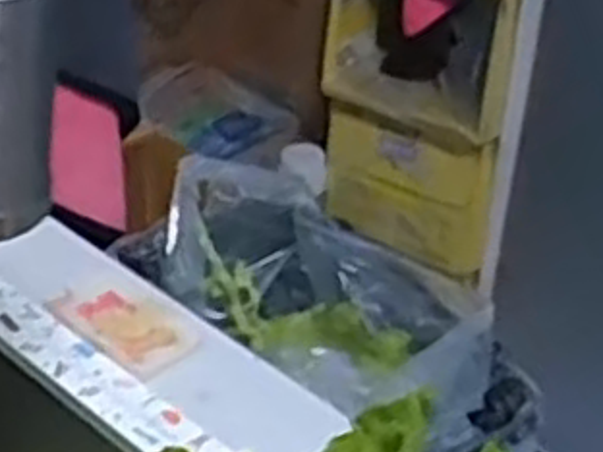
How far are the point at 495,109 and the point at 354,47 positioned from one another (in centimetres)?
19.5

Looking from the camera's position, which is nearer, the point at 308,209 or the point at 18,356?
the point at 18,356

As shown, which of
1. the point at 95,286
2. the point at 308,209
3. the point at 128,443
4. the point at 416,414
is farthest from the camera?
the point at 308,209

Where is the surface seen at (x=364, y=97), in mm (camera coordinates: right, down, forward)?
(76, -161, 1585)

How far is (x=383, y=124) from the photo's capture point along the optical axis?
5.248 feet

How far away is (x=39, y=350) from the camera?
71.7 cm

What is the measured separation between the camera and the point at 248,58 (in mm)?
1760

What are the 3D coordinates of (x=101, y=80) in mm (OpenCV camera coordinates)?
(-136, -100, 839)

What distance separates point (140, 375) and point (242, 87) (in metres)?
1.079

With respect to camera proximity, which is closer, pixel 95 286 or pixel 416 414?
pixel 416 414

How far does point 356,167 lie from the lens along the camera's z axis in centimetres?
167.0

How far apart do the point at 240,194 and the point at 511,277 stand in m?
1.279

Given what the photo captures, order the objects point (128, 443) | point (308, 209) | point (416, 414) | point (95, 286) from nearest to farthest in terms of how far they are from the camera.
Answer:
1. point (416, 414)
2. point (128, 443)
3. point (95, 286)
4. point (308, 209)

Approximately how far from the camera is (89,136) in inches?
33.58

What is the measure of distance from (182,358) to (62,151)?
21.1cm

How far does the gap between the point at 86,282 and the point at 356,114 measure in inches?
35.68

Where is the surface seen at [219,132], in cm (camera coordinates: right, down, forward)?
(-10.7, -12.2, 161.7)

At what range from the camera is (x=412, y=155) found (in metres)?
1.572

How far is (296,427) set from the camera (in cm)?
68.0

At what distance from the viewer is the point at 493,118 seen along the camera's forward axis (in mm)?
1481

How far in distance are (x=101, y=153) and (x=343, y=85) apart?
2.558 ft

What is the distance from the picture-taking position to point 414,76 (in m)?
1.511
